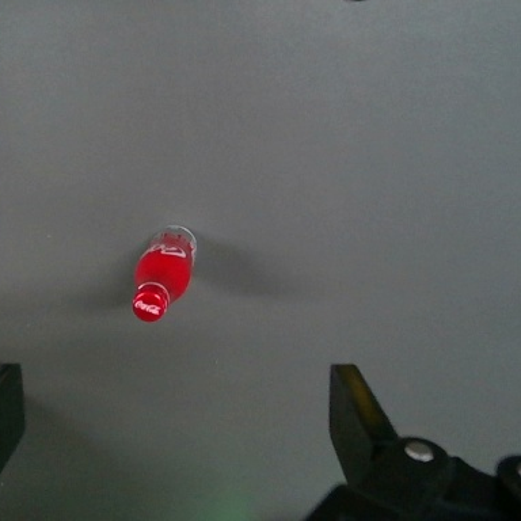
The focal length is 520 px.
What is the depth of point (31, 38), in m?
0.58
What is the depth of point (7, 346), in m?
0.64
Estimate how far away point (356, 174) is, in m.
0.59
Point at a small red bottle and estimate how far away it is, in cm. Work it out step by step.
Position in the image: (162, 277)
Endpoints: (136, 268), (189, 279)
Apparent span = sqrt((189 - 136)**2 + (279 - 268)**2) = 54 px
Real span ~ 5.1 cm
Depth = focal length * real span / apparent span = 520 * 5.1 / 54 = 49.1 cm
